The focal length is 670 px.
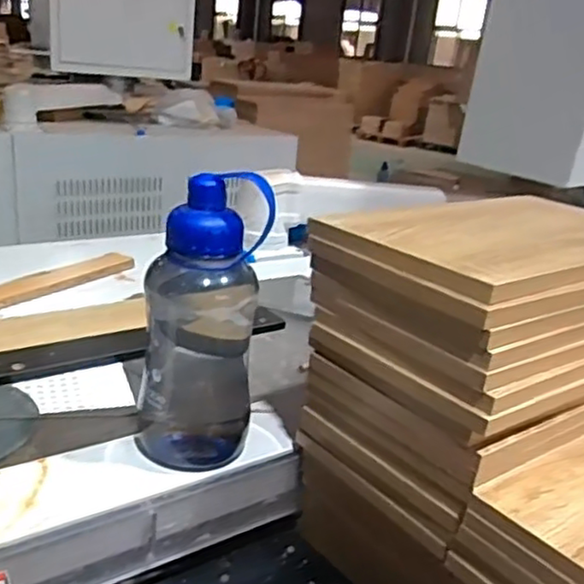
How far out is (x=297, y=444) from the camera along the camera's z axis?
26.42 inches

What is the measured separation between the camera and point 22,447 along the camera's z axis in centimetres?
62.3

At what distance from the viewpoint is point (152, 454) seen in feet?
2.070

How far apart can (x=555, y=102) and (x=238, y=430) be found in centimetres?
79.8

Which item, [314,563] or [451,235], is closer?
[451,235]

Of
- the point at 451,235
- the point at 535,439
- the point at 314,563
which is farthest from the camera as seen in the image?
the point at 314,563

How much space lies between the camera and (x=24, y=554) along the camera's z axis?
51.0cm

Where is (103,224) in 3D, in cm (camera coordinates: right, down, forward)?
(-66.6, -22.7, 236.5)

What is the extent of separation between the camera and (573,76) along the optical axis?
3.553ft

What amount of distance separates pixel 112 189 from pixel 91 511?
1921 mm

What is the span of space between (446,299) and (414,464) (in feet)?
0.479

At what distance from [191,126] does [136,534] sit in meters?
2.347

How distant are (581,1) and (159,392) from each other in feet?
2.875

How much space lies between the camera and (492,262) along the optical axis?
1.710ft

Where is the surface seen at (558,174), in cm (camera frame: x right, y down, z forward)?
(42.9, -18.5, 112.0)

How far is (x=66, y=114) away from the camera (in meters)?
2.600

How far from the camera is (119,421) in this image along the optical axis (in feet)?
2.222

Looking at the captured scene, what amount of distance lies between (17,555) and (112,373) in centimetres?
29.1

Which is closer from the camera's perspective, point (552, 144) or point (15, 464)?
point (15, 464)

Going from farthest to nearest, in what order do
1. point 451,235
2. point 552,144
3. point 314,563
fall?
point 552,144
point 314,563
point 451,235

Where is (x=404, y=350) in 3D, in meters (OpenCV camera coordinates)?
(0.090, 0.049, 0.542)

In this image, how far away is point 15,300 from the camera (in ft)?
2.934

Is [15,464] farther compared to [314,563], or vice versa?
[314,563]
